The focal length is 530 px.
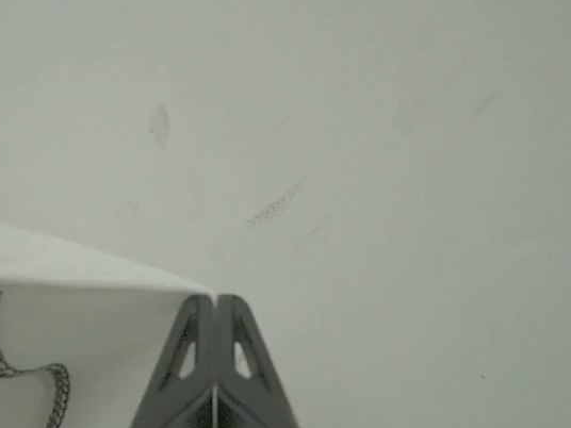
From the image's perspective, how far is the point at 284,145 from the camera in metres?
0.218

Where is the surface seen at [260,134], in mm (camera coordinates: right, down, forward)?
(-11, -33, 218)

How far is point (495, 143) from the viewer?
0.205 meters

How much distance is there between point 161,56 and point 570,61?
0.152 metres

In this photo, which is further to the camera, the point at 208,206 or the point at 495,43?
the point at 208,206

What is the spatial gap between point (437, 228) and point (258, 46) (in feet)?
0.330

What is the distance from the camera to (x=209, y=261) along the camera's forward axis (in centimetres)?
23.3

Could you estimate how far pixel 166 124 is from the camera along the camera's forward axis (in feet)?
0.735

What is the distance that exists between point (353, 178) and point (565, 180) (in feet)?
0.246

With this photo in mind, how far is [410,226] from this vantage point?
0.215 m

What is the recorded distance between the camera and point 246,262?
0.230m

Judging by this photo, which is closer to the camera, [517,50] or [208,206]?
[517,50]

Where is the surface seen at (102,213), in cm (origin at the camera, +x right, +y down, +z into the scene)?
(-8.5, -0.1, 23.7)

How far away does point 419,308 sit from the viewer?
22.1cm

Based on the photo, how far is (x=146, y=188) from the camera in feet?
0.758

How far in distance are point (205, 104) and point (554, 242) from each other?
0.476 feet

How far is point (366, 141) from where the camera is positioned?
0.696 feet

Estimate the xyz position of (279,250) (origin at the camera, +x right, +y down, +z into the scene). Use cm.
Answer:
(-0.3, 1.6, 22.6)

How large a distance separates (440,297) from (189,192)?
11.3 centimetres

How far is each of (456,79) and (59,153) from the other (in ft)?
0.562

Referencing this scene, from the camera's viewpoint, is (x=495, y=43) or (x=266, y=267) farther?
(x=266, y=267)
